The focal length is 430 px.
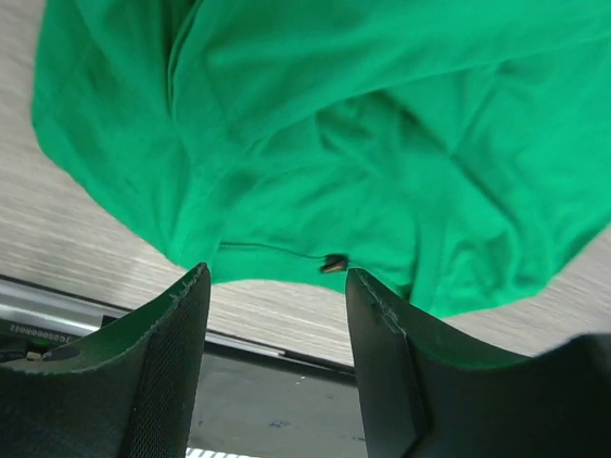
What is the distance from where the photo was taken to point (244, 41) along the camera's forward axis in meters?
0.167

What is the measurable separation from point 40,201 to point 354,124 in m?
0.161

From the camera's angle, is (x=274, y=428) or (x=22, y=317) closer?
(x=22, y=317)

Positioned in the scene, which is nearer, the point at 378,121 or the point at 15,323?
the point at 378,121

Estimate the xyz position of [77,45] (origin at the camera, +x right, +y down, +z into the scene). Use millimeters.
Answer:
(-93, -75, 168)

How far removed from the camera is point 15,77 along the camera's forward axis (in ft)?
0.578

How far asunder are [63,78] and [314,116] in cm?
10.8

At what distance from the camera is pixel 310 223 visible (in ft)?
0.827

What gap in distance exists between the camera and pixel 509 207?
0.873 ft

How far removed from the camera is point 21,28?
0.167 meters

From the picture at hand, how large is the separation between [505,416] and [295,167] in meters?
0.182

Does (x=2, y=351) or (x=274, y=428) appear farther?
(x=274, y=428)

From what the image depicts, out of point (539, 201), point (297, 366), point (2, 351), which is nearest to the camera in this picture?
point (2, 351)

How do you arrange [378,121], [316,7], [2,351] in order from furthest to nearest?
[2,351]
[378,121]
[316,7]

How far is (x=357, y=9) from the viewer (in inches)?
6.22

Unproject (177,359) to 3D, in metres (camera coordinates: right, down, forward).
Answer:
(-0.030, 0.031, 0.099)

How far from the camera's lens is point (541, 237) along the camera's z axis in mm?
284

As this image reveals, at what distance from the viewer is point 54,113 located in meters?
0.176

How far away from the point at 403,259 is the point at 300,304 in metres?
0.075

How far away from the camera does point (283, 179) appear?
0.232 metres

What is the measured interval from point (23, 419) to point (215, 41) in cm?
15.2

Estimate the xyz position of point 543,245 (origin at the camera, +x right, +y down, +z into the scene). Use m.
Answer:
(0.159, 0.011, 0.289)

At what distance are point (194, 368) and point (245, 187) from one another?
12.0 cm
